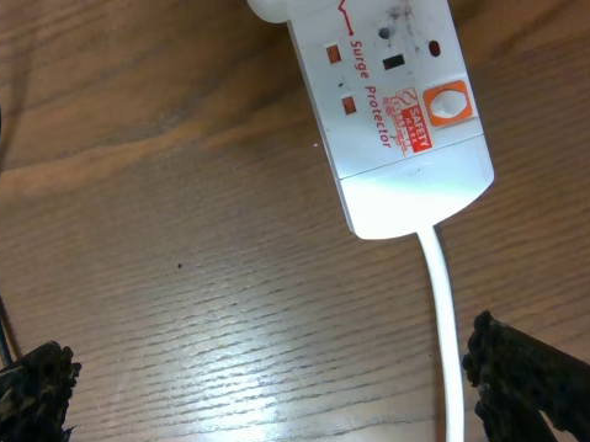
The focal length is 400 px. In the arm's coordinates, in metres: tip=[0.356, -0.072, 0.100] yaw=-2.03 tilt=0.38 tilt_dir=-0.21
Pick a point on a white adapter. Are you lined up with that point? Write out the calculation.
White adapter: pixel (378, 53)
Spot straight below the gripper: (275, 275)
Offset right in the image ≈ 0.043 m
Offset up in the image ≈ 0.100 m
Image right, in the arm's axes = (cos(yaw), sin(yaw)) = (cos(-2.03), sin(-2.03)) = (-0.443, -0.896)
Image up, in the arm's axes = (-sin(yaw), cos(yaw)) = (0.896, -0.443)
Move = offset right × image right + offset up × image up = 0.043 × (-0.443, -0.896) + 0.100 × (0.896, -0.443) = (0.071, -0.083) m
Goal = tip + move = (0.356, -0.072) + (0.071, -0.083) = (0.427, -0.155) m
Length of the move = √(0.071² + (-0.083)²) = 0.109 m
Lined up (within 0.02 m)? 0.109 ≥ 0.02, so no
